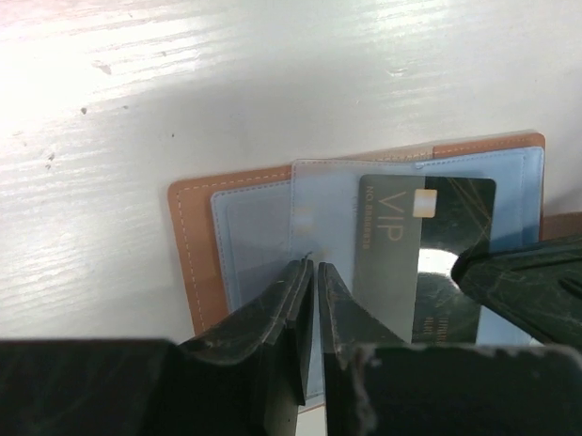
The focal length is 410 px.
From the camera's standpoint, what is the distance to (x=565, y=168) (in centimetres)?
18.1

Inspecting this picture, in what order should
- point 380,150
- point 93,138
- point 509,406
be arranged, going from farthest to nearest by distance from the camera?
point 380,150
point 93,138
point 509,406

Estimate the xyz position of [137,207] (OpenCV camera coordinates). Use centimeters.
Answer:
(-5.0, -0.3, 13.8)

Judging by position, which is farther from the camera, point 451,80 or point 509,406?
point 451,80

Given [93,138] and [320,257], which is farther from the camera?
[320,257]

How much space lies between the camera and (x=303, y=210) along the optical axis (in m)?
0.151

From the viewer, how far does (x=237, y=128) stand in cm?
14.0

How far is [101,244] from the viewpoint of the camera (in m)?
0.138

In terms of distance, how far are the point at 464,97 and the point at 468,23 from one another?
28mm

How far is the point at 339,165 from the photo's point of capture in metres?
0.151

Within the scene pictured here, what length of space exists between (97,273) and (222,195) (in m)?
0.048

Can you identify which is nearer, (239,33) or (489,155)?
(239,33)

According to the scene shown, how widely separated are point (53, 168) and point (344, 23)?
10.5cm

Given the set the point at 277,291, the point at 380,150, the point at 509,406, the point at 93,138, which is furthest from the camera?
the point at 380,150

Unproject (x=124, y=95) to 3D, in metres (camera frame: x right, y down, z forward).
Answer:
(-0.051, -0.037, 0.129)

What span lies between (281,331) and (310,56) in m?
0.095

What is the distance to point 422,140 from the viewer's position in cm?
15.9

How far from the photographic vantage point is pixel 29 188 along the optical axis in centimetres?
12.9

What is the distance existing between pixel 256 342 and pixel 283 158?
0.084 metres

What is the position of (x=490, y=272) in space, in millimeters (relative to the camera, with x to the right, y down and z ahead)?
(76, 21, 148)

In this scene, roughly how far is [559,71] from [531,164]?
42 millimetres

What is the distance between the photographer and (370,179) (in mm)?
154

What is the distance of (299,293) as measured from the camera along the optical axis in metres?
0.120
